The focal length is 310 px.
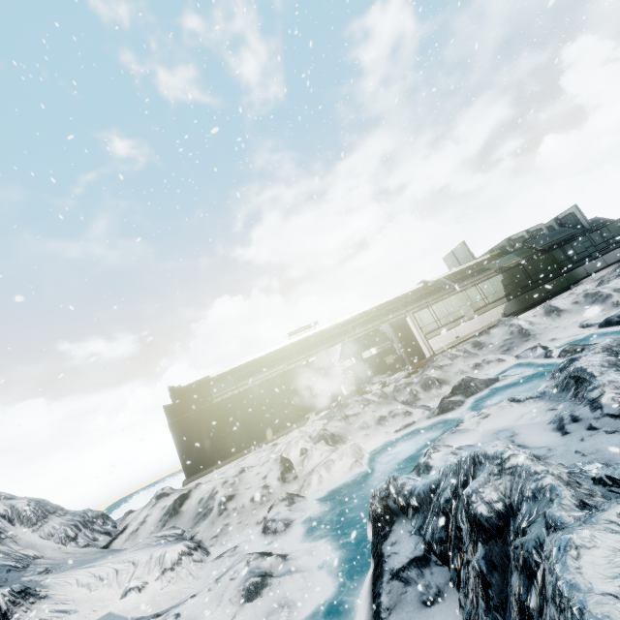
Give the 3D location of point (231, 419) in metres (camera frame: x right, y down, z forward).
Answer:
(-3.95, 5.49, 15.49)

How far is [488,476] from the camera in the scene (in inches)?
129

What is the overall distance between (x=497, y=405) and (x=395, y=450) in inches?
127

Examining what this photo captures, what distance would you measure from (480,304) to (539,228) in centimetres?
1022

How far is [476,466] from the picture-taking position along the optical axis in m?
3.59

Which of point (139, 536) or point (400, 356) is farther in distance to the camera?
point (400, 356)

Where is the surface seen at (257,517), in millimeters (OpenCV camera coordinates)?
(-1393, 5483, 8180)

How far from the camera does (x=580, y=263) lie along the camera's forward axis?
67.9ft

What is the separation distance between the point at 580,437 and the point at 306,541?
17.4 ft

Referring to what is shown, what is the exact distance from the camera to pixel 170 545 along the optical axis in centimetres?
749

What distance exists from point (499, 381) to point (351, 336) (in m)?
8.45

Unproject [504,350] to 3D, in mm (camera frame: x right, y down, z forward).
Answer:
(8777, 1817, 14008)

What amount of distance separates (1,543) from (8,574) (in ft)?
6.40

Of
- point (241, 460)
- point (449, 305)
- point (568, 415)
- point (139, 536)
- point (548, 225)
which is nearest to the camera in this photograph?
point (568, 415)

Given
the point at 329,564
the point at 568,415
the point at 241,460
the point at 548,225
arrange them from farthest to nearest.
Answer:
the point at 548,225
the point at 241,460
the point at 568,415
the point at 329,564

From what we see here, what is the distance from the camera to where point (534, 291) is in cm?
1967

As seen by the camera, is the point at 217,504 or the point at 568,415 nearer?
the point at 568,415

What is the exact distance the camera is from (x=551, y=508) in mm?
2463

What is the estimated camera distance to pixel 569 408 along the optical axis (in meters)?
6.06

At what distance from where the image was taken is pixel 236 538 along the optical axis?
308 inches

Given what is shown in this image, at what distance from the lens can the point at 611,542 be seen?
75.1 inches

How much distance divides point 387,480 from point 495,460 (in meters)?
2.30
